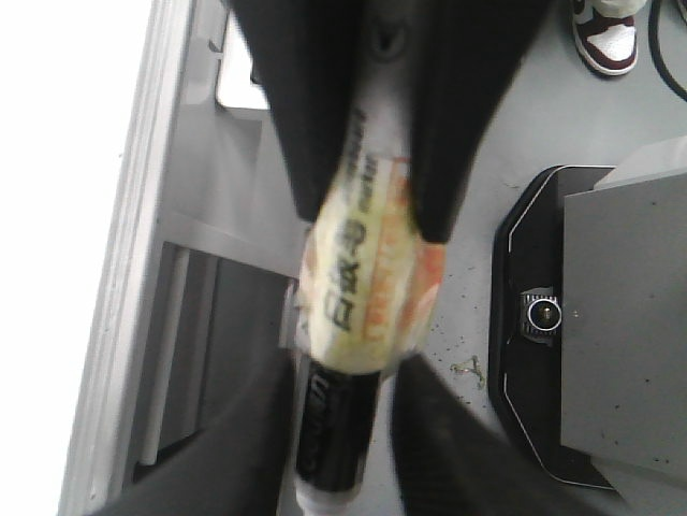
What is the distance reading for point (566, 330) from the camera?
2.536 ft

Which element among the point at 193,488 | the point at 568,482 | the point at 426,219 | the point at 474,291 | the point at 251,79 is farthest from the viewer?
the point at 474,291

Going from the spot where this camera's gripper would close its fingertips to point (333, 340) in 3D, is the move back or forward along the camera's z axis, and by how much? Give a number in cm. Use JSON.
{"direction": "back", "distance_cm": 1.8}

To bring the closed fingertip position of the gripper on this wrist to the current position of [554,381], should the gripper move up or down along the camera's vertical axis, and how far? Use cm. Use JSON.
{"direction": "down", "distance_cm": 18.6}

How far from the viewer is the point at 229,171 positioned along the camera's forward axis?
43.1cm

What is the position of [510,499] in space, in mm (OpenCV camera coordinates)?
(20, 31, 64)

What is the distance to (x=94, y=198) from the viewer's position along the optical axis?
23.4 centimetres

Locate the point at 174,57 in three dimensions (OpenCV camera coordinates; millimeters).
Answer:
(-82, -86, 256)

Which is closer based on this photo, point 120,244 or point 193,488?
point 193,488

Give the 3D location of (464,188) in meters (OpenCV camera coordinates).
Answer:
(0.020, -0.008, 0.089)

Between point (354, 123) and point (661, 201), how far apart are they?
59.8cm

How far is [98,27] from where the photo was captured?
0.776 feet

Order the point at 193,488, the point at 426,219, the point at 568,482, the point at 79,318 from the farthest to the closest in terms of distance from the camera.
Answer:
the point at 568,482, the point at 79,318, the point at 426,219, the point at 193,488

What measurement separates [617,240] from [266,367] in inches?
25.69

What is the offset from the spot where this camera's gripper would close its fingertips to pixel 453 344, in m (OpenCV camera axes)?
(0.202, 0.166, 0.861)

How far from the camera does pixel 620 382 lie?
0.622 meters

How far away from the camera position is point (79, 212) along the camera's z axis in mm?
230

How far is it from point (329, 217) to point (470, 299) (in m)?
0.933

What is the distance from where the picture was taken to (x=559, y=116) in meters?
1.023

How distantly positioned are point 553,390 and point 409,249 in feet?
2.664

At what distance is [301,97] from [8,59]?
0.194 m

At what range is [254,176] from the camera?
48.5 cm

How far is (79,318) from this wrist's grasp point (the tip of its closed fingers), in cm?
15.9

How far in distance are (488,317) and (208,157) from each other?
2.343 feet

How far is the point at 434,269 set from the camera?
10.1cm

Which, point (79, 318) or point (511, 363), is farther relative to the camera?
point (511, 363)

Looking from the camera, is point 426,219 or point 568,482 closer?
point 426,219
